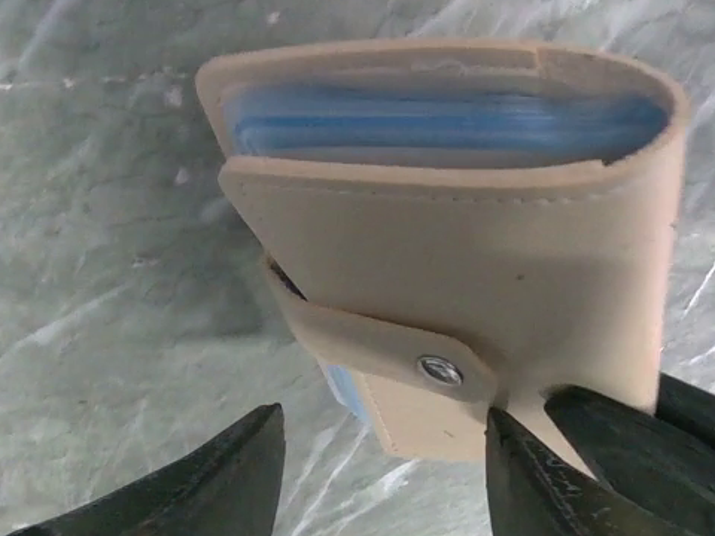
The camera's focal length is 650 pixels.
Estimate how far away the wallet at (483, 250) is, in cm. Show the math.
Physical size ≈ 6.7 cm
Opposite edges: (258, 238), (669, 260)
Apparent size = √((669 - 258)² + (260 - 238)²) = 412 px
Depth = focal length · physical size / apparent size = 650 · 6.7 / 412 = 10.6 cm
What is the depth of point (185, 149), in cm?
12.3
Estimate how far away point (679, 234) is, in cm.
21.9
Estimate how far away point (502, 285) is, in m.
0.102
